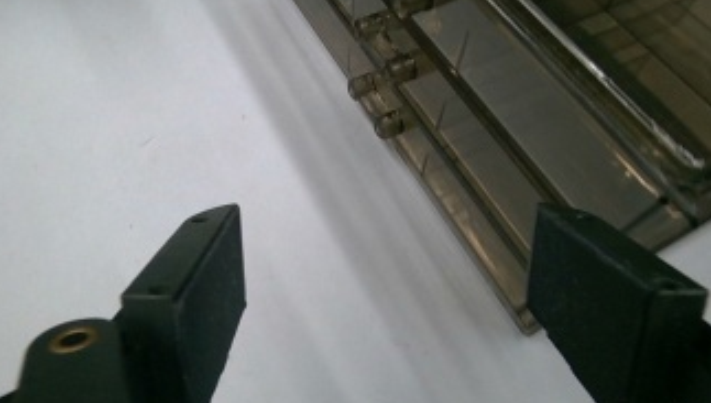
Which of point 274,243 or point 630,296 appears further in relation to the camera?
point 274,243

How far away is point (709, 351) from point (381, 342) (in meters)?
0.136

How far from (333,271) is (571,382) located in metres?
0.102

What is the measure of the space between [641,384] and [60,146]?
249 millimetres

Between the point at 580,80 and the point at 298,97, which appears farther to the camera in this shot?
the point at 298,97

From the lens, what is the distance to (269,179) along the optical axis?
0.223m

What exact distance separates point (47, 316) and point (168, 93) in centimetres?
12.0

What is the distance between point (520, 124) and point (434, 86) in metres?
0.044

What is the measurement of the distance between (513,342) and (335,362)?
0.072 m

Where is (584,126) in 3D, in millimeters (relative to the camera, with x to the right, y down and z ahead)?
(58, -19, 122)

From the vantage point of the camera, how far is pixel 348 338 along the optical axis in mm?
190

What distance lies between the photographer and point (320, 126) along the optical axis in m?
0.239

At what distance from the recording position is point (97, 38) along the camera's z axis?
26.2cm

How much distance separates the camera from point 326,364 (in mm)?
185

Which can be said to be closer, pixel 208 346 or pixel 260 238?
pixel 208 346

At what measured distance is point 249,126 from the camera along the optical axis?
23.7 centimetres

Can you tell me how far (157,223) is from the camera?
0.211 meters

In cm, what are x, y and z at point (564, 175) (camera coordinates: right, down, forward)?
(5.9, -0.7, 13.6)

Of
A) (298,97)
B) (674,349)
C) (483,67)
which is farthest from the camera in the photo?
(298,97)

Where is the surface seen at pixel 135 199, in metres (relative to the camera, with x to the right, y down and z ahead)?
(-0.101, -0.001, 0.216)

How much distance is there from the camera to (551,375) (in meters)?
0.186

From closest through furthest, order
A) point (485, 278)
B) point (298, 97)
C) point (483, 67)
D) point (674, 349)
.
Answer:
point (674, 349) < point (483, 67) < point (485, 278) < point (298, 97)

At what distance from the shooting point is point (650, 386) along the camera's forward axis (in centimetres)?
6.8
